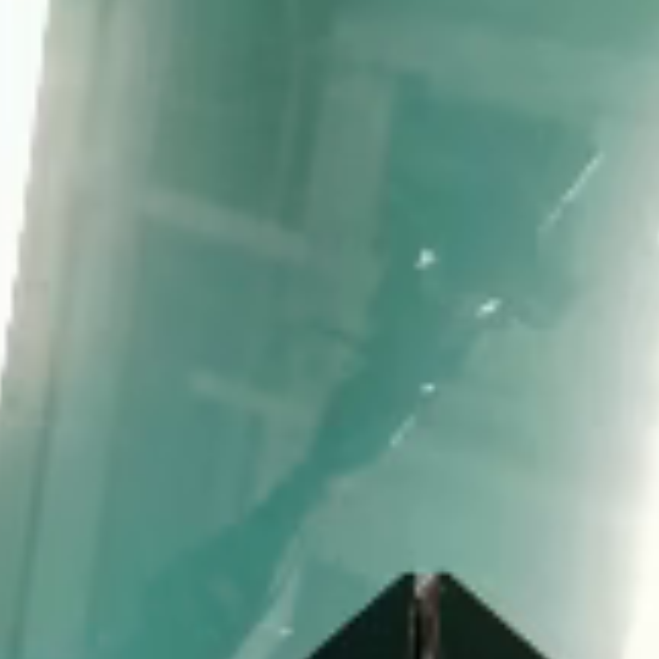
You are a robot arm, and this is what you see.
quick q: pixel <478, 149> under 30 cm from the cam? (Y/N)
N
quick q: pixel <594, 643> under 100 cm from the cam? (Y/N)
Y
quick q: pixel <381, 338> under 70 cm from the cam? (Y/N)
Y
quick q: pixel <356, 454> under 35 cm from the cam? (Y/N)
N
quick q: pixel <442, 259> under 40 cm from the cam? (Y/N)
N
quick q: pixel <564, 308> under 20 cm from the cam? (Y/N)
N
